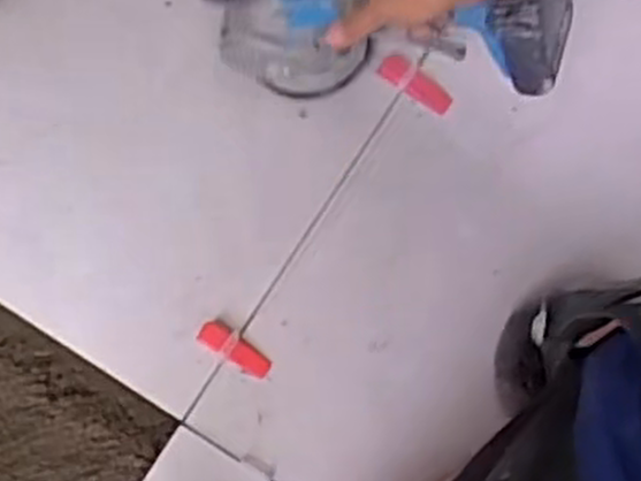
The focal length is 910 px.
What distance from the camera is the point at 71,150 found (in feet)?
2.773

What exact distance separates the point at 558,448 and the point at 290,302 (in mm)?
327

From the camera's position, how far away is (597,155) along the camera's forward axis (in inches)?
34.69

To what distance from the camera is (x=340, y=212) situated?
33.67 inches

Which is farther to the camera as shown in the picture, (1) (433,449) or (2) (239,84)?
(2) (239,84)

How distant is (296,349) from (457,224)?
0.192 metres

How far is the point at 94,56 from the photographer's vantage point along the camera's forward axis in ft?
2.859

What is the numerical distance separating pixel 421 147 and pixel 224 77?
0.198 metres

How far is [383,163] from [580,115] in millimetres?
189

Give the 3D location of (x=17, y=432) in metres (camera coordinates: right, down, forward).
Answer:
(-0.265, 0.167, 0.762)

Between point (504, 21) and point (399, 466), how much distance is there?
0.372 metres

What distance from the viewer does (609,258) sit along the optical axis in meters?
0.843

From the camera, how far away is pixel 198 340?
0.793 meters

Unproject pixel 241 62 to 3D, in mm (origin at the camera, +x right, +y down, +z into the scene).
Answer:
(-73, -155, 826)

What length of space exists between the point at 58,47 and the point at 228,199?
0.218 m

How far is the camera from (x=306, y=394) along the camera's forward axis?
79.5cm

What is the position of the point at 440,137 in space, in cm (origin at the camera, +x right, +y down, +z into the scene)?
(10.9, -9.4, 88.0)

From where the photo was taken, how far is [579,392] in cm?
54.4

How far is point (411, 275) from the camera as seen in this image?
0.842m
